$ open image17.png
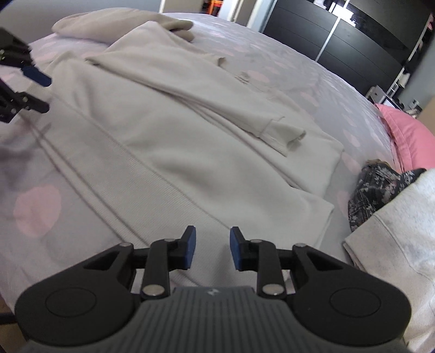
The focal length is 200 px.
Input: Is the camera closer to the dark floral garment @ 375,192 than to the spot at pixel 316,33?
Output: yes
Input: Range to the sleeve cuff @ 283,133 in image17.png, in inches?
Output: The sleeve cuff @ 283,133 in image17.png lies at roughly 12.7 inches from the camera.
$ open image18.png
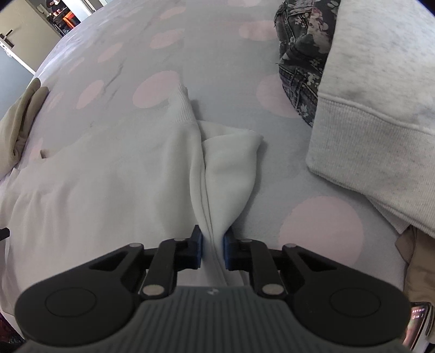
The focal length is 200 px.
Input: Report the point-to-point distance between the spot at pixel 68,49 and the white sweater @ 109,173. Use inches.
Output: Measured point to point, the spot at pixel 68,49 and the white sweater @ 109,173 are 34.4 inches apart.
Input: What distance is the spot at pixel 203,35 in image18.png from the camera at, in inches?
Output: The z-distance from the camera to the spot at pixel 203,35 in image18.png is 10.7 inches.
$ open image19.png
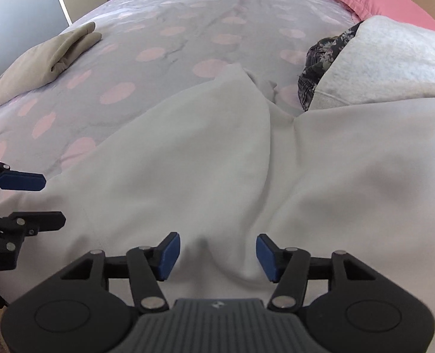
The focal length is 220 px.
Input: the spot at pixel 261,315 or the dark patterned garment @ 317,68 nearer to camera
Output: Of the spot at pixel 261,315 and the dark patterned garment @ 317,68, the shallower in depth is the spot at pixel 261,315.
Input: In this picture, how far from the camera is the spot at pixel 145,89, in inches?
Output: The spot at pixel 145,89 appears at a camera distance of 14.3 inches.
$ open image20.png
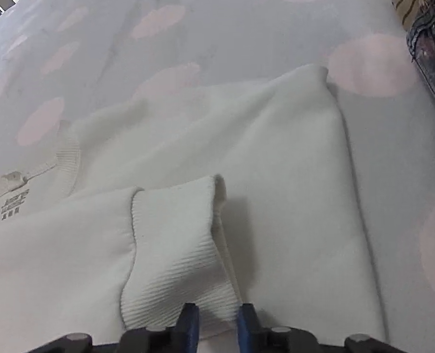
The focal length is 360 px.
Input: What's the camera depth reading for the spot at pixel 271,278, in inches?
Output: From where the picture was taken, the spot at pixel 271,278 is about 6.8 inches away.
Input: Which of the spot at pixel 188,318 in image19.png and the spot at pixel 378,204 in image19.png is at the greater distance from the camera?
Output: Of the spot at pixel 188,318 in image19.png and the spot at pixel 378,204 in image19.png, the one farther from the camera is the spot at pixel 378,204 in image19.png.
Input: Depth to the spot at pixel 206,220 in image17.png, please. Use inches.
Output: From where the picture was taken, the spot at pixel 206,220 in image17.png is about 8.1 inches away.
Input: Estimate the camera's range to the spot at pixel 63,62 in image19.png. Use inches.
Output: In camera coordinates, the spot at pixel 63,62 in image19.png has a depth of 17.6 inches.
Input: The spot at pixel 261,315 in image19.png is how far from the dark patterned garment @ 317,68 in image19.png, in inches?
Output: The straight-line distance between the dark patterned garment @ 317,68 in image19.png and the spot at pixel 261,315 in image19.png is 12.4 inches.
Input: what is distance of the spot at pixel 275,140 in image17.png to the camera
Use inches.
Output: The depth of the spot at pixel 275,140 in image17.png is 12.8 inches.
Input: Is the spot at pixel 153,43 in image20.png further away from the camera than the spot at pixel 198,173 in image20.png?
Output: yes
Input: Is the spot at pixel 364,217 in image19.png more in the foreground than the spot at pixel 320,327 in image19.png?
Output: no
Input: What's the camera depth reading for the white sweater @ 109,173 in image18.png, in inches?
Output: Looking through the camera, the white sweater @ 109,173 in image18.png is about 7.4 inches away.
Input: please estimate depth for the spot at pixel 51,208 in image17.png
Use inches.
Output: The estimated depth of the spot at pixel 51,208 in image17.png from the camera is 6.7 inches.
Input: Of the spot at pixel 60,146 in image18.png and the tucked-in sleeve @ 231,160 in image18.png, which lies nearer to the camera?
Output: Checking the spot at pixel 60,146 in image18.png against the tucked-in sleeve @ 231,160 in image18.png, the one with less depth is the tucked-in sleeve @ 231,160 in image18.png.
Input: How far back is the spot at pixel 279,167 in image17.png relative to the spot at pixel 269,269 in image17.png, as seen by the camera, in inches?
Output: With the spot at pixel 269,269 in image17.png set to zero depth, the spot at pixel 279,167 in image17.png sits at 8.7 inches.
